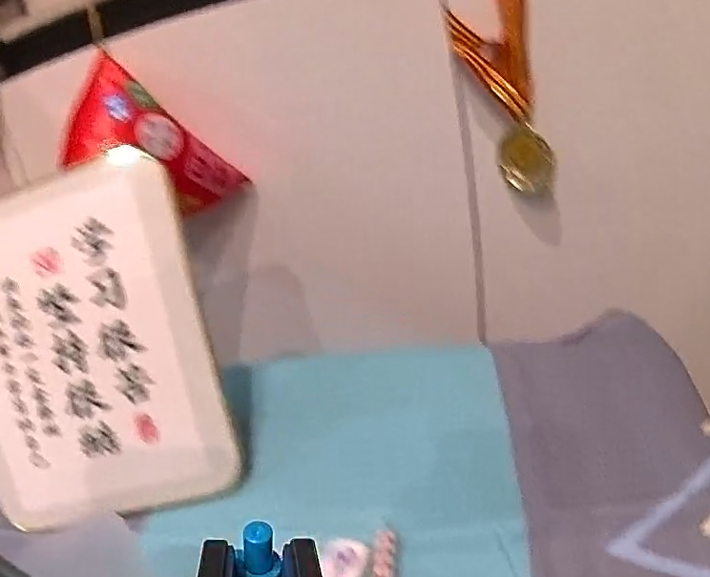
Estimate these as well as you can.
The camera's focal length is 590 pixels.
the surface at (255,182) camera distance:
62.2 cm.
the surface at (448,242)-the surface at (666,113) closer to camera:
The surface at (666,113).
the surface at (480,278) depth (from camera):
64.7 cm.
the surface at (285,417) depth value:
43.7 cm.
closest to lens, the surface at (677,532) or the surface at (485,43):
The surface at (677,532).
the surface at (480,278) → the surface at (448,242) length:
5.6 cm.
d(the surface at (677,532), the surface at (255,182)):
51.1 cm.
